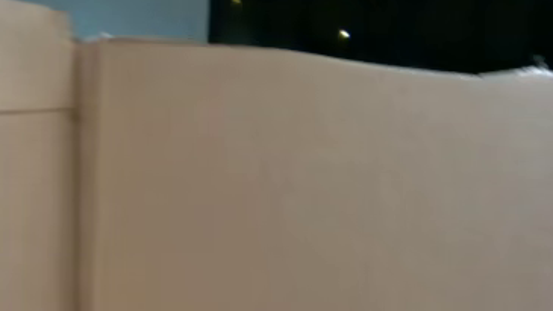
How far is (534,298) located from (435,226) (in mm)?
108

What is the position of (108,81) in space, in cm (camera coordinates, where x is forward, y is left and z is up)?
(64.1, 22.1, 9.7)

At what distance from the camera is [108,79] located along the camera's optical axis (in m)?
0.64

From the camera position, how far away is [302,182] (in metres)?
0.54

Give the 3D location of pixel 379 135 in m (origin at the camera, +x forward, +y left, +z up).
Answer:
(0.502, -0.102, 0.019)

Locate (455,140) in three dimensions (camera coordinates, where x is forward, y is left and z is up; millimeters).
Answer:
(473, -166, 13)

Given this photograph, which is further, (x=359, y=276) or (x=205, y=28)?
(x=205, y=28)

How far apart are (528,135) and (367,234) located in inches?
6.94

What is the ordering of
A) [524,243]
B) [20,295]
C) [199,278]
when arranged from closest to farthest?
[524,243] → [199,278] → [20,295]

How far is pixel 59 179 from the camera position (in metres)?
0.71

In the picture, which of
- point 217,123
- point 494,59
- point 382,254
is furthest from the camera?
point 494,59

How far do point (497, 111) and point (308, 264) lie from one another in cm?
25.0

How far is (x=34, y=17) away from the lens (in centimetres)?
63.0

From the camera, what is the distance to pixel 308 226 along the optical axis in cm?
54.9

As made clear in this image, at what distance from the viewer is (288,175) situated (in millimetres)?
549

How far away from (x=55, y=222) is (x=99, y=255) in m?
0.09

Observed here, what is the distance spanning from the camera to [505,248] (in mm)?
469

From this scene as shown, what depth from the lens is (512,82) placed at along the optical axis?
0.45 metres

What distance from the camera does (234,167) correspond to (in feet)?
1.89

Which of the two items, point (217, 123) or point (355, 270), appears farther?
point (217, 123)

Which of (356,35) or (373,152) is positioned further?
(356,35)

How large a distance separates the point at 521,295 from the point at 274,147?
0.931ft

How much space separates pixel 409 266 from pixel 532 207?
127 mm
